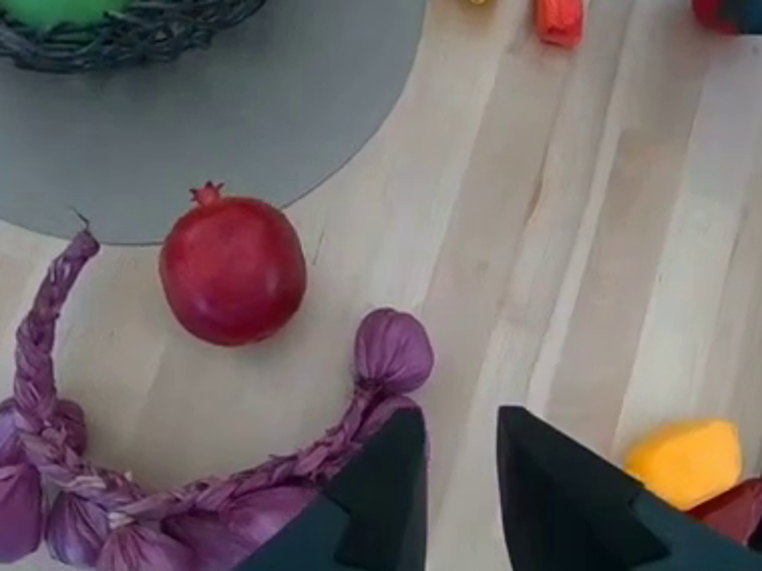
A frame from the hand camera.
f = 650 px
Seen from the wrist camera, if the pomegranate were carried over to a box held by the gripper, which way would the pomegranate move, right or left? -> right
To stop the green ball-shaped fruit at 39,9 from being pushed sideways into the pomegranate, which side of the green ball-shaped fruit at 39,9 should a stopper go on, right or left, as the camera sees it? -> right
